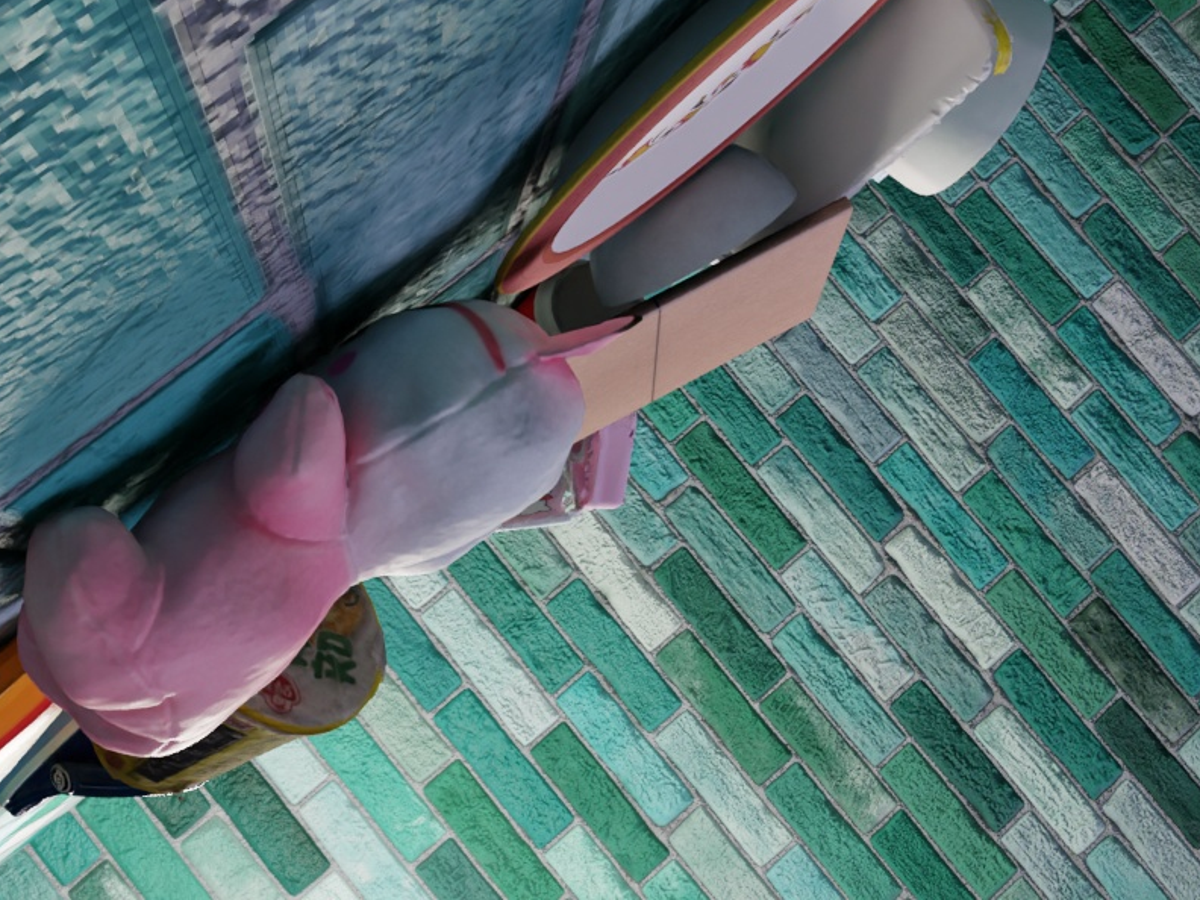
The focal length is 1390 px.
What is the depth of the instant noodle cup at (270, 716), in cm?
59.3
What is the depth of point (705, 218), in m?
0.634
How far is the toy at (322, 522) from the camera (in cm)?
46.7
